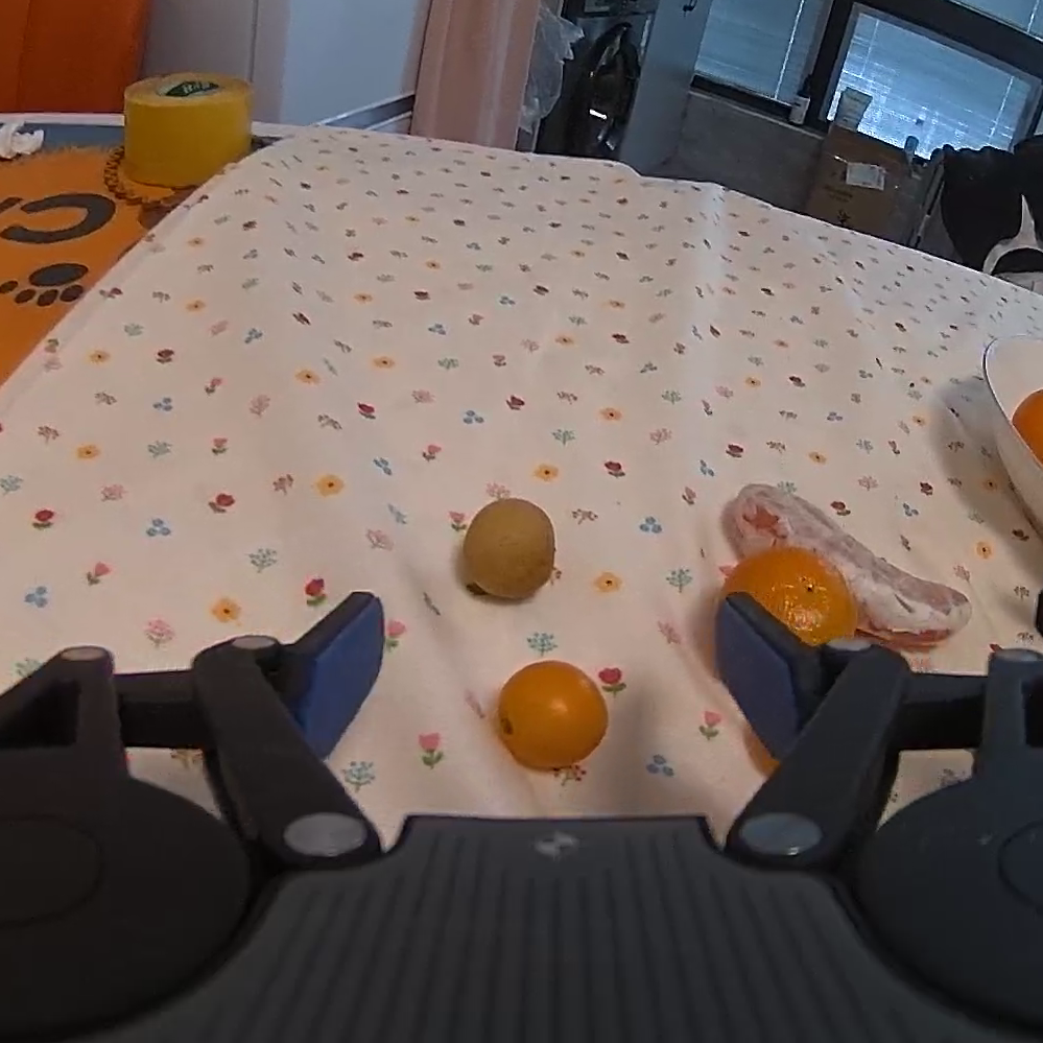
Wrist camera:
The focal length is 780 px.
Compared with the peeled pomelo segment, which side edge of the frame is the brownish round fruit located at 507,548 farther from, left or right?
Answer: right
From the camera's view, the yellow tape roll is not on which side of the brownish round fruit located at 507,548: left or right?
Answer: right
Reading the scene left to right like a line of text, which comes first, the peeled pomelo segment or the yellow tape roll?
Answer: the yellow tape roll
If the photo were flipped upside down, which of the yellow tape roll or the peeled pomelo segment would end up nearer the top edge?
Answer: the peeled pomelo segment
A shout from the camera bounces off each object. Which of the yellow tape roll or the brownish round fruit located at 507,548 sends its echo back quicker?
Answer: the brownish round fruit
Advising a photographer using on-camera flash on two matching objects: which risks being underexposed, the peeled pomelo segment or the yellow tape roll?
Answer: the yellow tape roll
